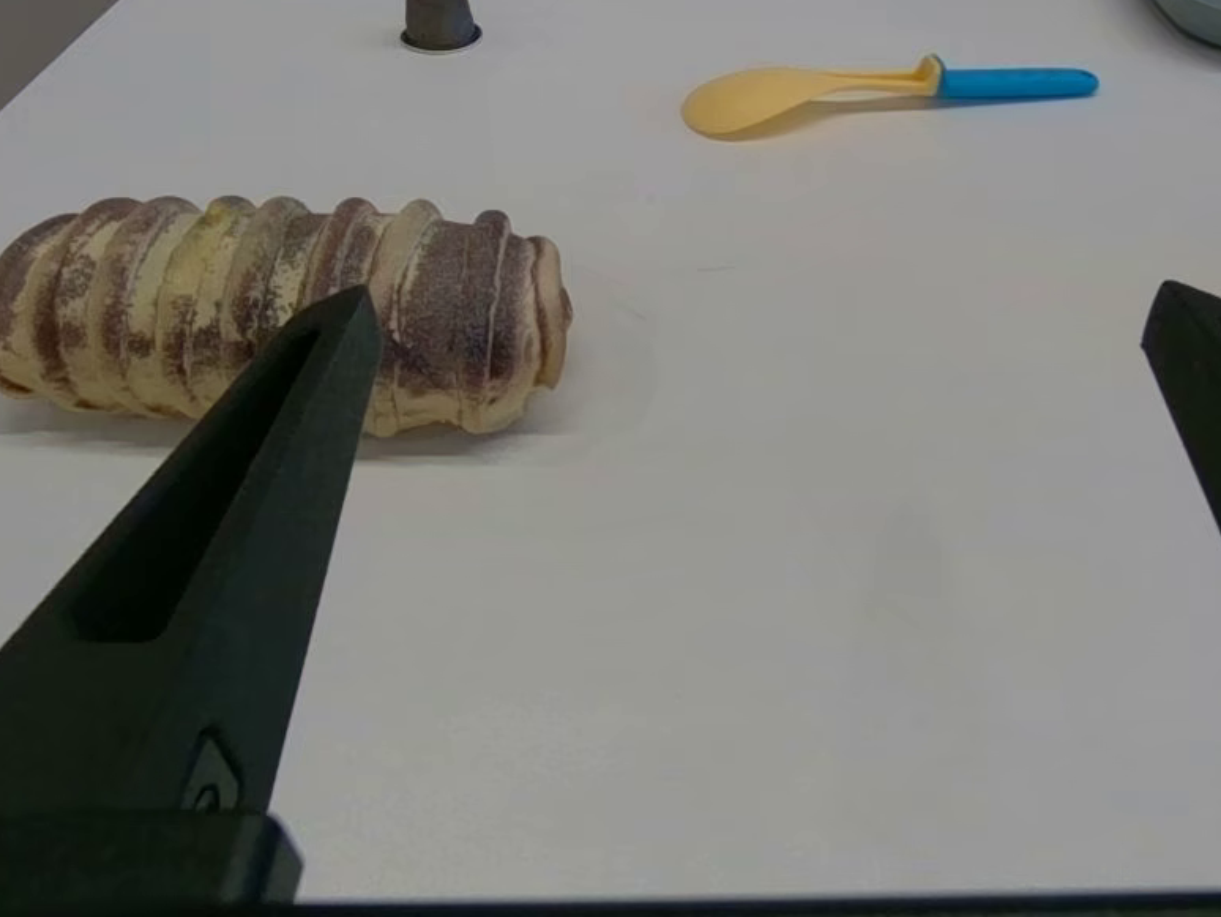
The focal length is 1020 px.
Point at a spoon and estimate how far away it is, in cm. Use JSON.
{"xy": [743, 98], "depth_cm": 39.9}
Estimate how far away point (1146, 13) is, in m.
0.498
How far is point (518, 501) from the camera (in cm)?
25.0
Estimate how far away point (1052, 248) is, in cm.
33.9
